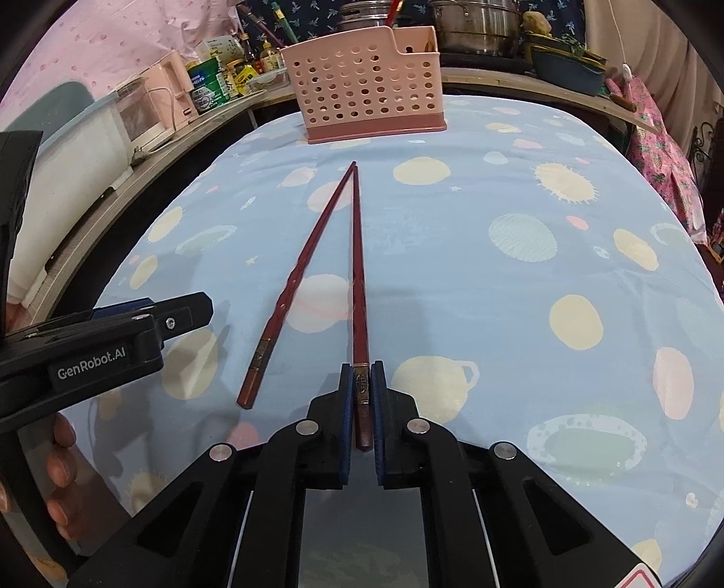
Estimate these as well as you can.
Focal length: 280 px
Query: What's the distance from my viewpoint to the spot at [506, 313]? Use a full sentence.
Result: From where the picture was taken, the spot at [506, 313] is about 13.3 centimeters away.
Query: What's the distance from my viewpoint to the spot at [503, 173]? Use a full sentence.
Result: From where the picture was taken, the spot at [503, 173] is about 20.8 centimeters away.
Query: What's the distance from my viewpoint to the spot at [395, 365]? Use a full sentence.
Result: From where the picture was taken, the spot at [395, 365] is about 12.9 centimeters away.
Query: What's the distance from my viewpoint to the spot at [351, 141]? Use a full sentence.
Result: From where the picture was taken, the spot at [351, 141] is about 30.0 centimeters away.
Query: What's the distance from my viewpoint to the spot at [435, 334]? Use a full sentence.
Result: From where the picture was taken, the spot at [435, 334] is about 13.5 centimeters away.
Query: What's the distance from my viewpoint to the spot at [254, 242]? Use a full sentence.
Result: From where the picture was taken, the spot at [254, 242] is about 21.0 centimeters away.
